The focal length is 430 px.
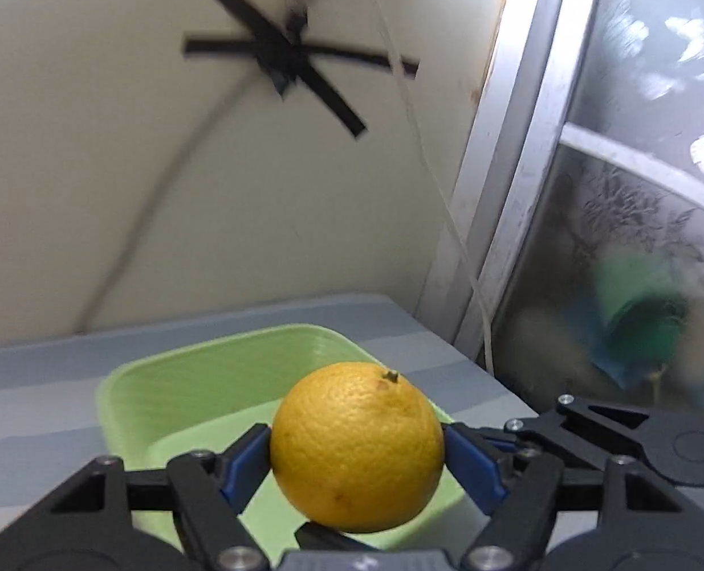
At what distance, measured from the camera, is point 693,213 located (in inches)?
12.29

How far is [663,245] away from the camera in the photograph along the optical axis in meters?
0.345

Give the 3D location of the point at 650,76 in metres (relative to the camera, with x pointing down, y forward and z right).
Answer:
(-0.231, 0.323, 0.304)

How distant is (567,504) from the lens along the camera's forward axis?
0.251ft

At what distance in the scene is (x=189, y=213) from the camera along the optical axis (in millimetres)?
345

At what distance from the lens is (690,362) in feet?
1.077

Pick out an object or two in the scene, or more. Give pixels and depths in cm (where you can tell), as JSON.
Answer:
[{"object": "large yellow citrus fruit", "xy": [355, 443], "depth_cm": 10.0}, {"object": "striped cloth", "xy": [13, 415], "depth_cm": 22.6}, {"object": "hanging white cable", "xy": [446, 209]}, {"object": "light green tray", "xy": [138, 392], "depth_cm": 21.8}, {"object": "frosted window", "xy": [668, 197]}]

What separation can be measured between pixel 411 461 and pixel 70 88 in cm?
32.9

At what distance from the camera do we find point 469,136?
47.7 cm

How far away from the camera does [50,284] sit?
0.295m

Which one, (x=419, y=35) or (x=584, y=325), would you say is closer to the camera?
(x=419, y=35)

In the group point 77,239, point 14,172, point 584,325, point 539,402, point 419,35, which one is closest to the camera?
point 14,172

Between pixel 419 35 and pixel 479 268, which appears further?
pixel 479 268

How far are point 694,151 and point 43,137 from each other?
1.845ft

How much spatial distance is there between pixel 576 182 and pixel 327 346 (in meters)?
0.336

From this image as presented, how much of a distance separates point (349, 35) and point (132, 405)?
1.133ft

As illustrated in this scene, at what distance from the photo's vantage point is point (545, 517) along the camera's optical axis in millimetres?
66

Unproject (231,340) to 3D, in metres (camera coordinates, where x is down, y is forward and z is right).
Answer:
(0.034, 0.263, -0.077)
